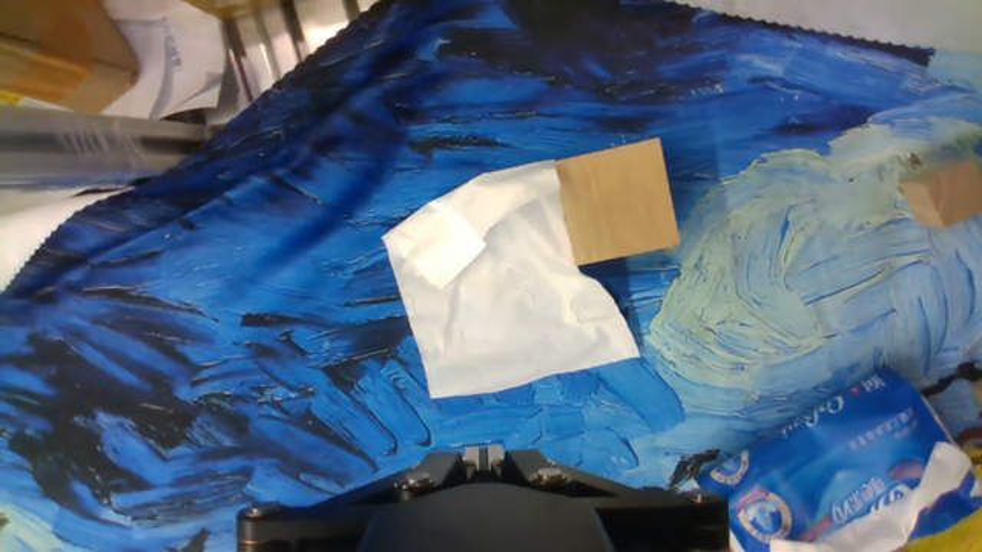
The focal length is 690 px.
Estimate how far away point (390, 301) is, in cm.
45.4
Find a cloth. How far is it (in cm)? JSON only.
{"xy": [230, 307], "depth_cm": 46.3}
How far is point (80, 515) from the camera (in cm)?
49.4
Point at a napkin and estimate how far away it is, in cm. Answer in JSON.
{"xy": [499, 292], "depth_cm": 43.6}
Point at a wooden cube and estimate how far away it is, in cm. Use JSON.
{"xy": [616, 200], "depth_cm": 38.1}
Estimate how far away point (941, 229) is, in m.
0.423
